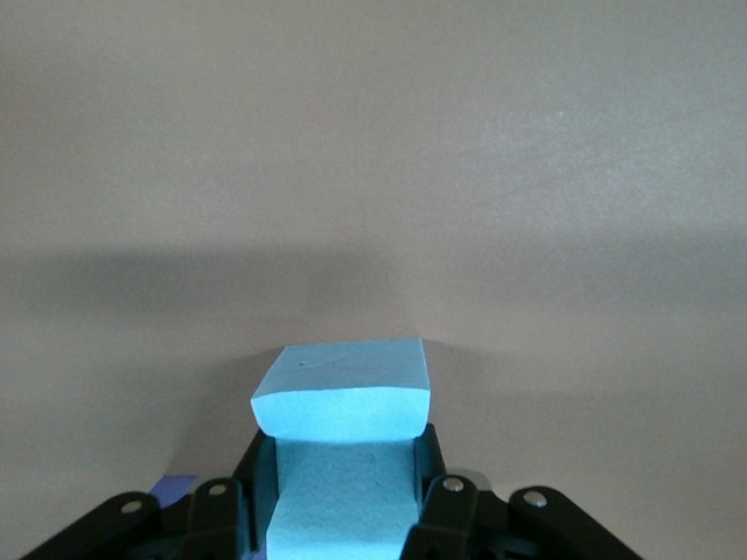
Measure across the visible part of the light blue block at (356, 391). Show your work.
Real size: about 5.3 cm
Opposite edges: (253, 397), (428, 388)
Size in pixels = sqrt((428 - 253)^2 + (397 - 388)^2) = 175 px
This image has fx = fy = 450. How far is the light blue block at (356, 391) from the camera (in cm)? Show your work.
Distance = focal length * real size / size in pixels = 450 * 5.3 / 175 = 13.6 cm
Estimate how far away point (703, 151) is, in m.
0.185
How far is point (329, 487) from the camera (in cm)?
14.0
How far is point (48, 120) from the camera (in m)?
0.191
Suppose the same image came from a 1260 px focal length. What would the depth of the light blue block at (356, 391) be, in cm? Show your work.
Distance = focal length * real size / size in pixels = 1260 * 5.3 / 175 = 38.2 cm
